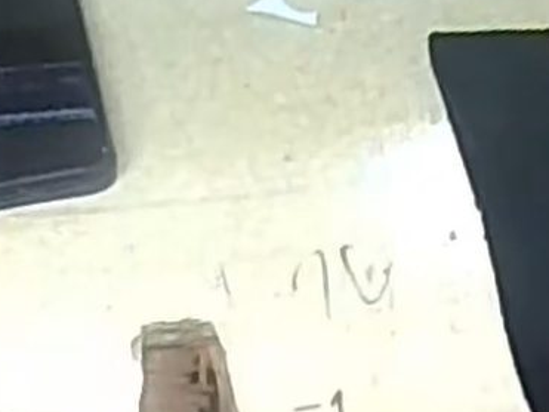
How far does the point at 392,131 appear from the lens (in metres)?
0.399

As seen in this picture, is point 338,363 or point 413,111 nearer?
point 338,363

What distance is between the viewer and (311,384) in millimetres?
332

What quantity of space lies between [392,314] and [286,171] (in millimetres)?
66

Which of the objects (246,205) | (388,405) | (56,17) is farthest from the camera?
(56,17)

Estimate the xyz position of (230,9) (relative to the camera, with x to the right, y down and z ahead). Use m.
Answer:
(-0.017, -0.073, 0.436)

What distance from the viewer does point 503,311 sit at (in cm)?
35.1

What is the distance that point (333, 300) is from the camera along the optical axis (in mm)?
352

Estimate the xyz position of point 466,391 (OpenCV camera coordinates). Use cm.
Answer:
(5.5, 5.4, 33.2)

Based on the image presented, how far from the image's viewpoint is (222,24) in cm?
43.1

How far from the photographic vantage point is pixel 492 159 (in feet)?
1.280

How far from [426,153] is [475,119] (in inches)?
0.90

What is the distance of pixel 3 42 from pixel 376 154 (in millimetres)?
136

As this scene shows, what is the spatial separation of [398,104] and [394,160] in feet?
0.088

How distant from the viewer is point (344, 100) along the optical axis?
0.409 m

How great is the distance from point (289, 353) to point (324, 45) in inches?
5.29

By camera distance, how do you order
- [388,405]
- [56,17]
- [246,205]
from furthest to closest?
1. [56,17]
2. [246,205]
3. [388,405]

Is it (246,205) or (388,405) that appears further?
(246,205)

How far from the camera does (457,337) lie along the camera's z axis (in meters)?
0.345

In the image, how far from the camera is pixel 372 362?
1.109 feet

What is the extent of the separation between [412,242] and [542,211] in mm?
44

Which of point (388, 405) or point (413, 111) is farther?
point (413, 111)

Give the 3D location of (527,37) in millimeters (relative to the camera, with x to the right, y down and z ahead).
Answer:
(91, -60, 427)
